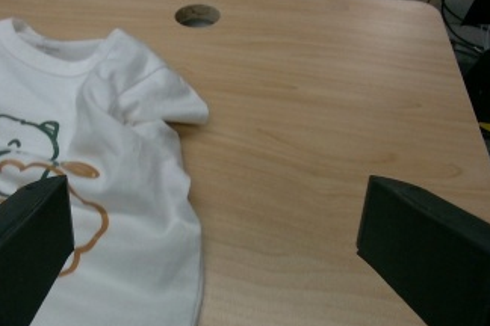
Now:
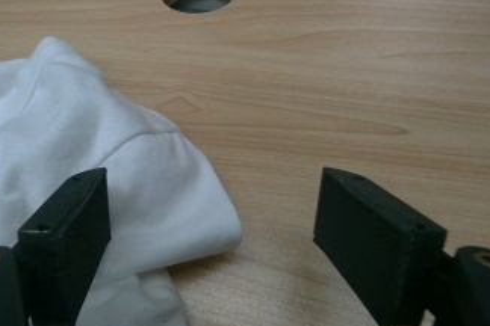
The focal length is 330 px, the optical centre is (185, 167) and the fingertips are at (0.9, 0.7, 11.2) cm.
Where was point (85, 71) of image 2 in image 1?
[139, 43]
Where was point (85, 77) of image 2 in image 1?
[140, 43]
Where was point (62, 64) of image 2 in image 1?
[127, 39]
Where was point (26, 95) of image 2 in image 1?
[103, 56]
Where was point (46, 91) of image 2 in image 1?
[117, 52]
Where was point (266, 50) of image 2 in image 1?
[231, 48]
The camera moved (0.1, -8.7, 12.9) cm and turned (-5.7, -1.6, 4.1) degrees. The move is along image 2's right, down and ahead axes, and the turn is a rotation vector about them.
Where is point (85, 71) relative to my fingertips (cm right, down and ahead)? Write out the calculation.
Match in image 1: (139, 43)
Lens distortion: small
With the camera's turn undone = (139, 43) rotated by (5.7, 1.6, -4.1) degrees = (136, 8)
Disparity in y = 8 - 71 = -63 px
Pixels from centre = 8 - 167 = -159 px
Depth = (focal length * move down - pixels from centre * move ahead) / disparity = (330 * (-8.7) - (-159) * 12.9) / (-63) = (-2871 - (-2051.1)) / (-63) = -819.9 / (-63) = 13.0 cm
Right of the camera = (x - centre x) * depth / focal length = (85 - 185) * 13.0 / 330 = -3.9 cm
Down from the camera = (y - centre y) * depth / focal length = (71 - 167) * 13.0 / 330 = -3.8 cm
From the fingertips = (right, down, depth) - fingertips = (-3.9, -3.8, 13.0) - (0.9, 0.7, 11.2) = (-4.8, -4.5, 1.8) cm
Would closing now pinch that exact spot? no
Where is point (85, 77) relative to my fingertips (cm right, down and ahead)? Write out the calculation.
Match in image 1: (140, 43)
Lens distortion: small
With the camera's turn undone = (140, 43) rotated by (5.7, 1.6, -4.1) degrees = (137, 8)
Disparity in y = 8 - 77 = -69 px
Pixels from centre = 8 - 167 = -159 px
Depth = (focal length * move down - pixels from centre * move ahead) / disparity = (330 * (-8.7) - (-159) * 12.9) / (-69) = (-2871 - (-2051.1)) / (-69) = -819.9 / (-69) = 11.9 cm
Right of the camera = (x - centre x) * depth / focal length = (85 - 185) * 11.9 / 330 = -3.6 cm
Down from the camera = (y - centre y) * depth / focal length = (77 - 167) * 11.9 / 330 = -3.2 cm
From the fingertips = (right, down, depth) - fingertips = (-3.6, -3.2, 11.9) - (0.9, 0.7, 11.2) = (-4.5, -3.9, 0.7) cm
Would closing now pinch that exact spot? no
